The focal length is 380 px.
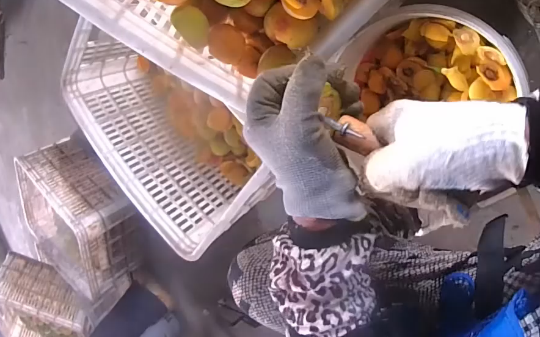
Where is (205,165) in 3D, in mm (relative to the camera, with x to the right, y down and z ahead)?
(-163, -4, 933)

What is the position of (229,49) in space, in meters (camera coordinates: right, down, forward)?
(-0.053, -0.138, 0.430)

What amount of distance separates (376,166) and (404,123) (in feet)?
0.12

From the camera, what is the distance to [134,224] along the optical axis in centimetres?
126.2

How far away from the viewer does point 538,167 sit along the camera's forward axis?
19.4cm

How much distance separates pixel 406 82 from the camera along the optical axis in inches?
19.12

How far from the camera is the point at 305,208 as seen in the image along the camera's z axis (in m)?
0.28

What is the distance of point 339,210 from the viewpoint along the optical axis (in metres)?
0.28

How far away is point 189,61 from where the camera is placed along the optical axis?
40.0 cm

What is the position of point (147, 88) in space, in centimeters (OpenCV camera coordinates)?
(-34.4, -20.3, 97.3)

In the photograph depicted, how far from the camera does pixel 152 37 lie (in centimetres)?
37.9

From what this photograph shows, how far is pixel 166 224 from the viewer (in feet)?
2.49

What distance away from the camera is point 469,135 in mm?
200
